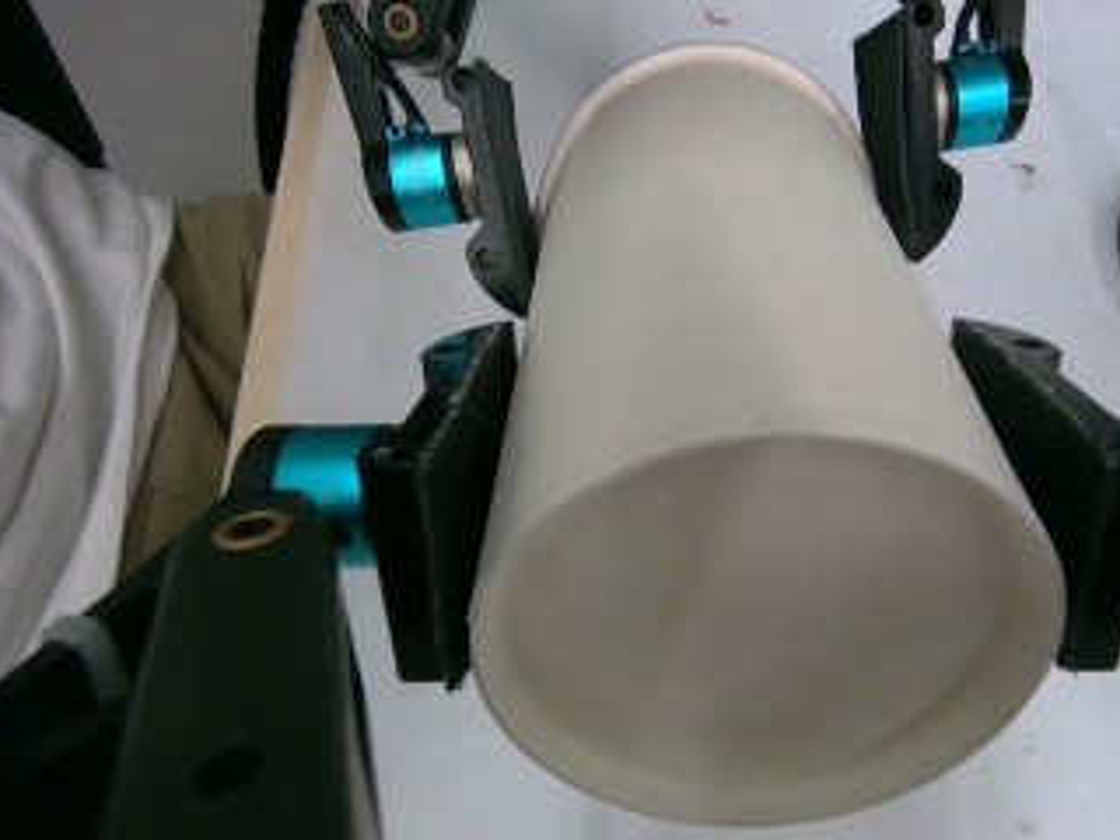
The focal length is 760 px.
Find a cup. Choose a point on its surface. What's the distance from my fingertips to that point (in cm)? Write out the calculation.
Where the fingertips would meet: at (731, 463), depth ~ 11.2 cm
Cup: at (754, 435), depth ~ 6.5 cm
Ahead = object depth - fingertip depth = 6.5 - 11.2 = -4.7 cm
Right of the fingertips ~ -0.2 cm
Down from the fingertips ~ -0.5 cm
Distance = sqrt(ahead**2 + right**2 + down**2) = sqrt((-4.7)**2 + (-0.2)**2 + (-0.5)**2) = 4.7 cm
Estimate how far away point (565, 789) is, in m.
0.179
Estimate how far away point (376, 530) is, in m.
0.075
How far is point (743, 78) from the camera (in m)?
0.121
